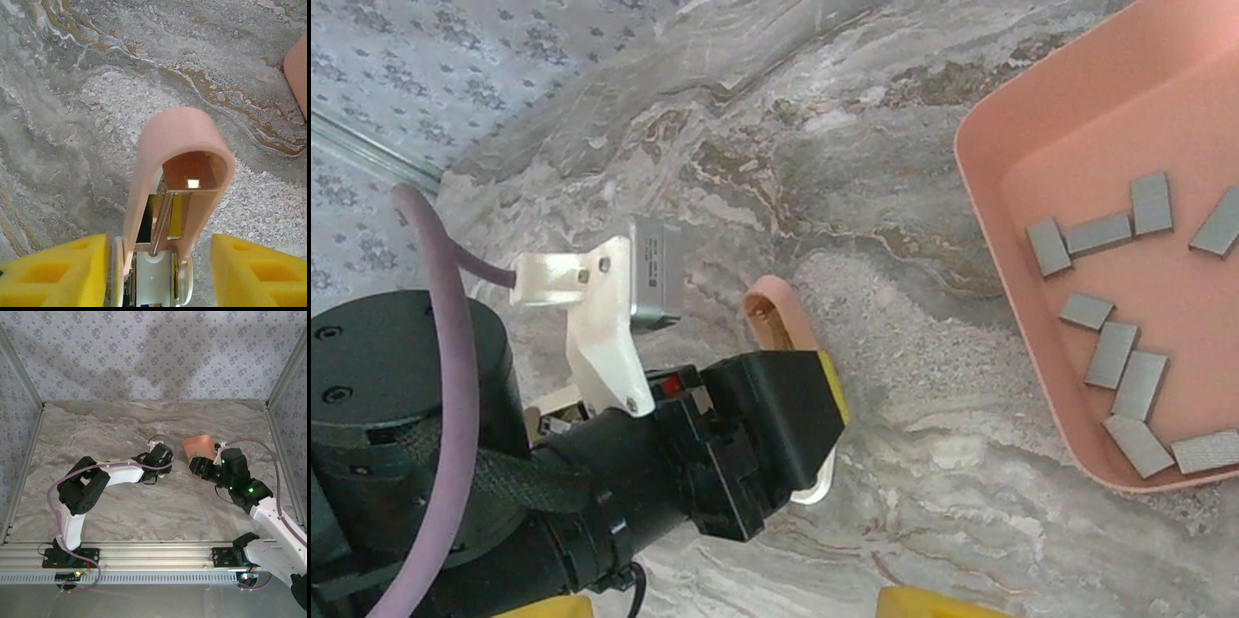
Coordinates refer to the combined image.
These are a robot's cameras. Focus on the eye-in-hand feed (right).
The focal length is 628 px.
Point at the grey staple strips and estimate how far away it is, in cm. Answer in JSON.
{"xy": [1112, 352], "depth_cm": 24.5}
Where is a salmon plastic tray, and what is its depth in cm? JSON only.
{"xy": [1063, 160], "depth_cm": 28.5}
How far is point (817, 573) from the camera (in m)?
0.308
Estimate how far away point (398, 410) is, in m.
0.142
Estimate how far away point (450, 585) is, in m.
0.177
